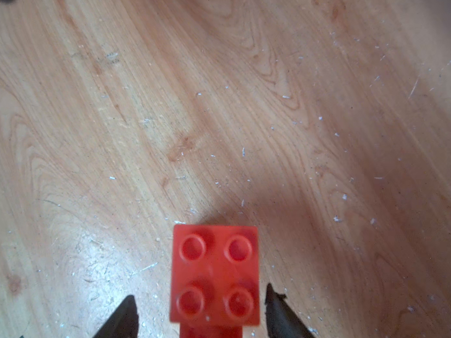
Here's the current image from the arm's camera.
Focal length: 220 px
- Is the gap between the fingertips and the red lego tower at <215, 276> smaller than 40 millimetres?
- yes
